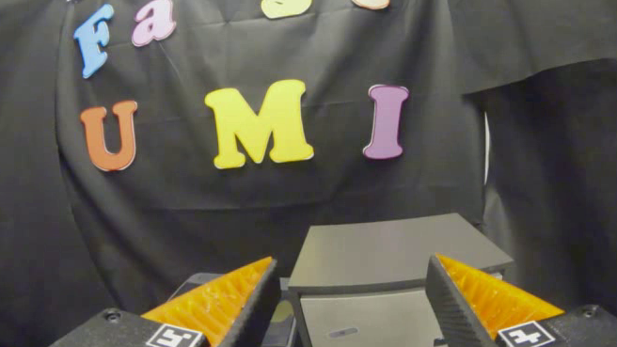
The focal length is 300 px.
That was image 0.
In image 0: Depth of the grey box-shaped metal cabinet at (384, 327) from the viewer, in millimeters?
425

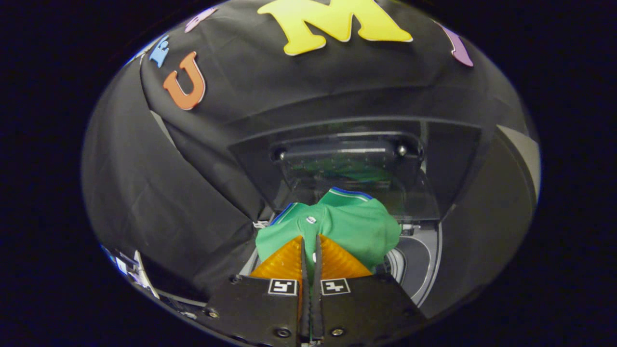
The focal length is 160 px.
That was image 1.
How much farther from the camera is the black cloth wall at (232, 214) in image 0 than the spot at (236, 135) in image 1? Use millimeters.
489

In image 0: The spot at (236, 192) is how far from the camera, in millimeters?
1068

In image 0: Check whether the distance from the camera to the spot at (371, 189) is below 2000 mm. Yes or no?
Yes

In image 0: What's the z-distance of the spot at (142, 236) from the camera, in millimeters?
1146

